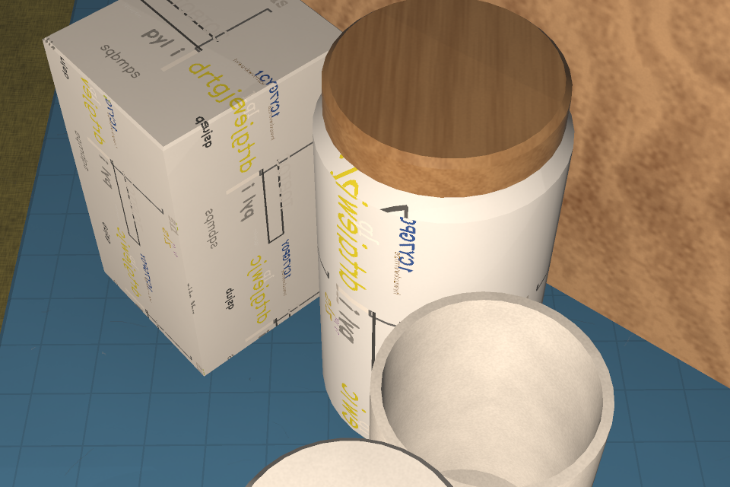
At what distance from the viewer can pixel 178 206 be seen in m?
0.372

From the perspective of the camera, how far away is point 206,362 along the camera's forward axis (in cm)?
43.9

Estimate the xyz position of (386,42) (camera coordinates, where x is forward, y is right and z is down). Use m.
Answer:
(0.337, 0.006, -0.057)

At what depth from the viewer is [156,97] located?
36.4 cm

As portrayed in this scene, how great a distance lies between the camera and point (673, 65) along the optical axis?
36.3 centimetres

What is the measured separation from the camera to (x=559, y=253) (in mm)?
456

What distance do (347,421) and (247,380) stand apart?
44 mm

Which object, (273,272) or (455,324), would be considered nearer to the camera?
(455,324)

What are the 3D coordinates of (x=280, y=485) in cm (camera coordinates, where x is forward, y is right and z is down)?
(28.5, -2.0, 5.8)

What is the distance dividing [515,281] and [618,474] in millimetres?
108

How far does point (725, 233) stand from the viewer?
0.394 meters

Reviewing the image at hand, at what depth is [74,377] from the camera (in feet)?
1.458

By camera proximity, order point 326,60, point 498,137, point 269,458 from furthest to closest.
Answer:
1. point 269,458
2. point 326,60
3. point 498,137

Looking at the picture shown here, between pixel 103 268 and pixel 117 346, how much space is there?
3.9 cm

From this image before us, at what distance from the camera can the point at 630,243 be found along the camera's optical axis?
0.426 metres

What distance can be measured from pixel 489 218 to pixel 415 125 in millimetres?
32

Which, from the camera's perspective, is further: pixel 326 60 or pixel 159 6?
pixel 159 6

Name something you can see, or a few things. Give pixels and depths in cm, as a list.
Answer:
- jar (432, 172): 31.0 cm
